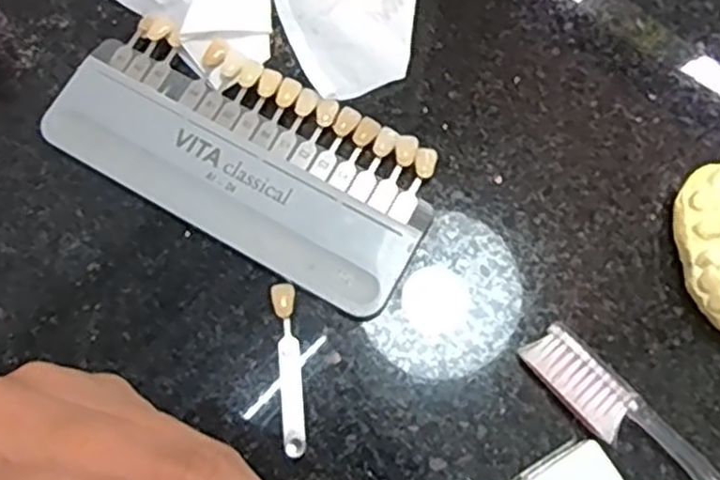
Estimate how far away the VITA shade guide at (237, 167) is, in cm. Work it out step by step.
Edges: (79, 65), (417, 248)
Real size ≈ 14.5 cm
Size in the image = √((417 - 79)² + (248 - 65)²) = 384 px
Focal length ≈ 740 px
Distance from the camera = focal length · real size / size in the image = 740 · 14.5 / 384 = 27.9 cm
